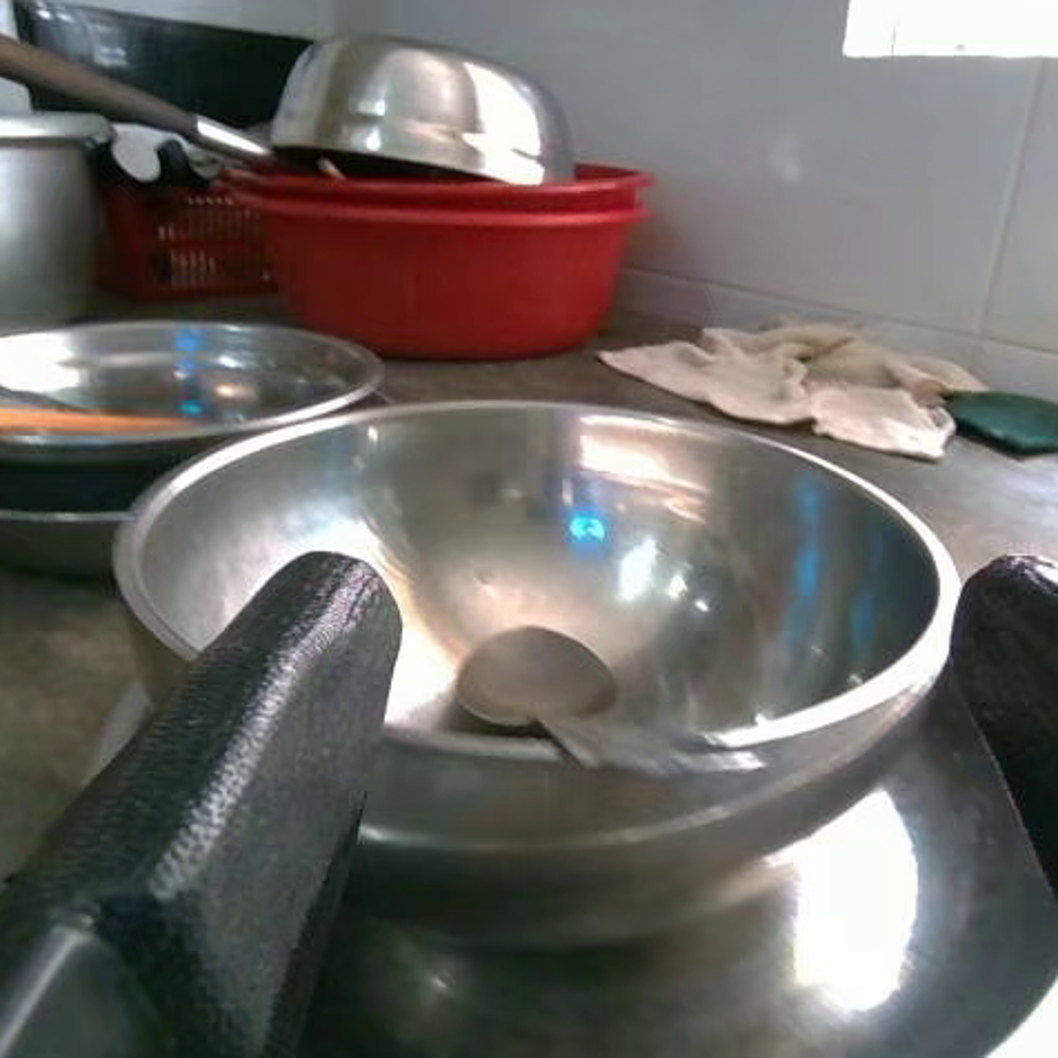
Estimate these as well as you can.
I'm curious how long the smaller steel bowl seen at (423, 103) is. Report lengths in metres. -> 0.175
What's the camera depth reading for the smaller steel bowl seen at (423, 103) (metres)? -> 0.541
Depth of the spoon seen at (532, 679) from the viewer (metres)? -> 0.212
